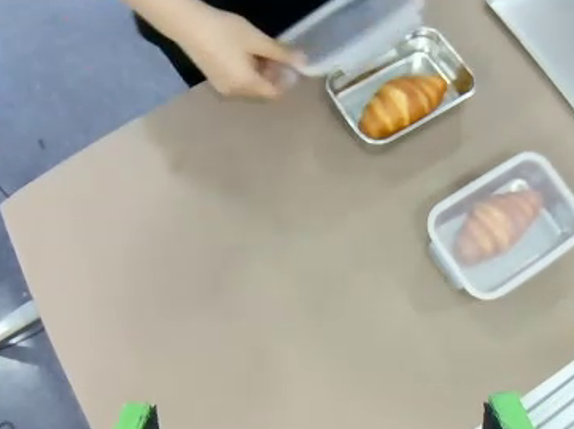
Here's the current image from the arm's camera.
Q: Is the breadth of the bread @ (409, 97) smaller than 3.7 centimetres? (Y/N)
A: N
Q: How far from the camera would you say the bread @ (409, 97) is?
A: 73.2 centimetres
